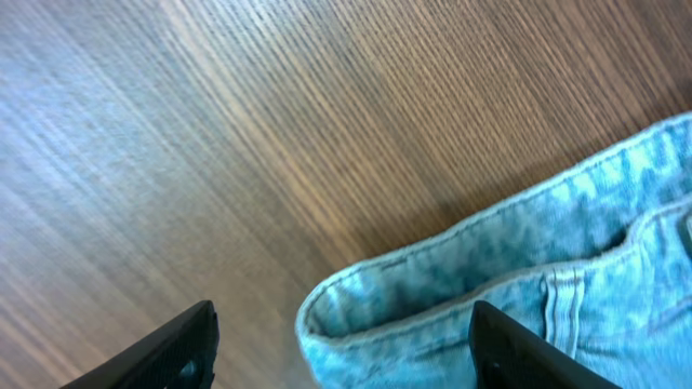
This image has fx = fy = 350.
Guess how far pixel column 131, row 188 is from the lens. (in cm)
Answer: 14.2 centimeters.
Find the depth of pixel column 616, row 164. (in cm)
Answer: 13.3 centimeters.
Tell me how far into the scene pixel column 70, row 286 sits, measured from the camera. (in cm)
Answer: 15.4 centimeters.
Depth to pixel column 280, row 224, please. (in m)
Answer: 0.145 meters.
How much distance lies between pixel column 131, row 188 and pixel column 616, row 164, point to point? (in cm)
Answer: 19.2 centimeters.
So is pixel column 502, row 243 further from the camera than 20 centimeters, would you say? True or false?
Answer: False.
